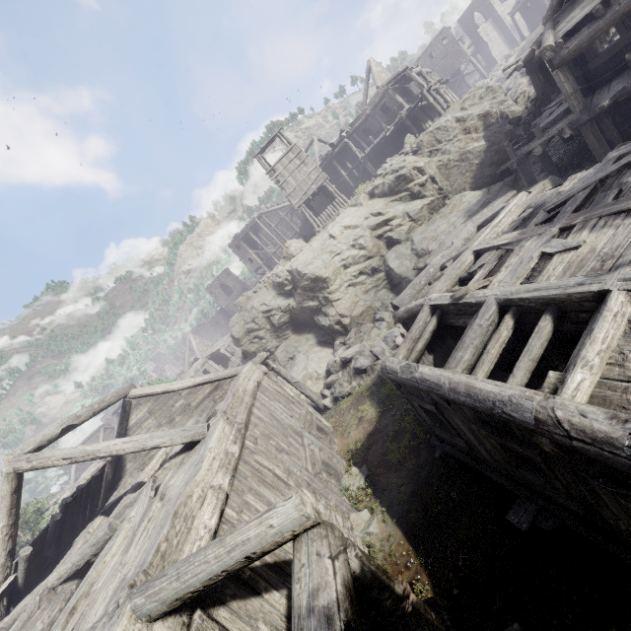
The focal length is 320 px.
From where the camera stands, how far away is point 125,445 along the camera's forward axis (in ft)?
27.1

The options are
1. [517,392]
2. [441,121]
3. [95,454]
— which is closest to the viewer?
[517,392]

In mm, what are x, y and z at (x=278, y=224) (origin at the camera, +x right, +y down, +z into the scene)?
(-5592, -13794, 47719)

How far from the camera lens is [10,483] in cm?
825

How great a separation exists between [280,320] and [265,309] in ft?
4.57

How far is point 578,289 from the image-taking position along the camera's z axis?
4824 millimetres

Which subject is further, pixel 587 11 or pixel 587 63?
pixel 587 63

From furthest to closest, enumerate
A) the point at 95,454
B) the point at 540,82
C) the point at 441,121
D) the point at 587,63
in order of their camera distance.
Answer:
the point at 441,121
the point at 540,82
the point at 587,63
the point at 95,454

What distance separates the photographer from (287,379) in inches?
609

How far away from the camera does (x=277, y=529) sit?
3.62 metres

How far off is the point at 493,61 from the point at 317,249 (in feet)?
228

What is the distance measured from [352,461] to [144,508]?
272 inches

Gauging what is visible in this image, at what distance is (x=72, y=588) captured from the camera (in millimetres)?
8719

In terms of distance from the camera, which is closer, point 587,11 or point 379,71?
point 587,11

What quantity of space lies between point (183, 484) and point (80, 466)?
61893 millimetres

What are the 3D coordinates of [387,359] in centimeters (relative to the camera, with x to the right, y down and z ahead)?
(186, 113, 810)

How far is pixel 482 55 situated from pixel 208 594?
84.6 metres

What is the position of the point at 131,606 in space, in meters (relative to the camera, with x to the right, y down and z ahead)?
(-2.17, 3.43, 3.71)

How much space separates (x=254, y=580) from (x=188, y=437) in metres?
4.01

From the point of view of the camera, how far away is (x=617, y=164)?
6820mm

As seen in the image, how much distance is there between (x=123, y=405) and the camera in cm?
1294

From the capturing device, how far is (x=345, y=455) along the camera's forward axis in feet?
40.1

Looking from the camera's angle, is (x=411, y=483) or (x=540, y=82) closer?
(x=411, y=483)
